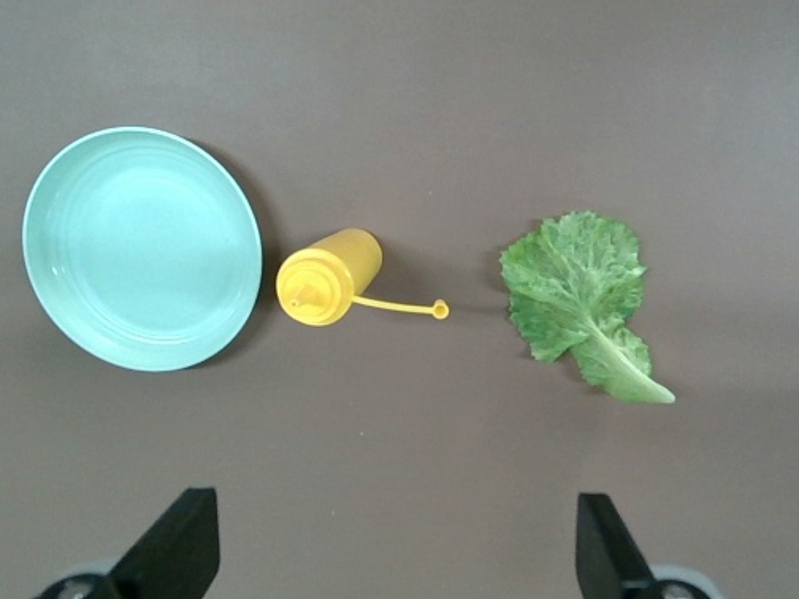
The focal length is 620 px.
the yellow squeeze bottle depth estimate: 36.1 cm
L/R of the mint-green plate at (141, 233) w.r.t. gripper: left
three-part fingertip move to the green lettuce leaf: 11.8 cm right, then 3.1 cm up, then 32.6 cm forward
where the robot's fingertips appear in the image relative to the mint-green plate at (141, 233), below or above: below
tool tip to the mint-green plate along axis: 35.9 cm
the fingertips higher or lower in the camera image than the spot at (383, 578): higher
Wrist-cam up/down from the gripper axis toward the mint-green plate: up
